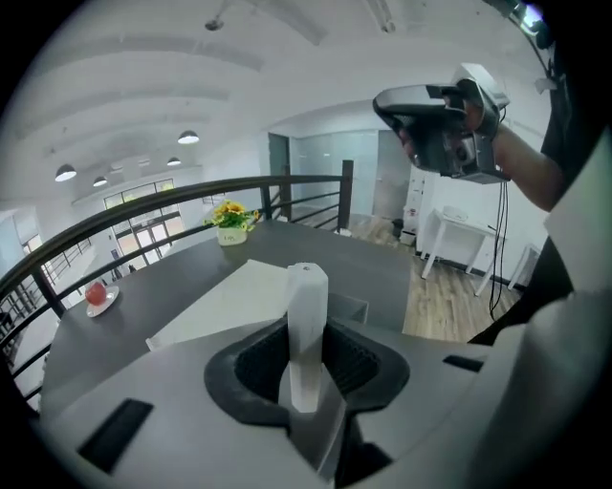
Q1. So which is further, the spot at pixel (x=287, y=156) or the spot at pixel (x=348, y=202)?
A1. the spot at pixel (x=287, y=156)

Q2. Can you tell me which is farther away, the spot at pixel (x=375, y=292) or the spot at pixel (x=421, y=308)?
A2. the spot at pixel (x=421, y=308)

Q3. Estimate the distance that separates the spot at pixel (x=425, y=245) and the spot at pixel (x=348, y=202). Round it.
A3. 131 centimetres

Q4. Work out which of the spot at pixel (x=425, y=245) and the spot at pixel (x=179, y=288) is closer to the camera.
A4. the spot at pixel (x=179, y=288)

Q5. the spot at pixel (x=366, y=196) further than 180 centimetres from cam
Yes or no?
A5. yes

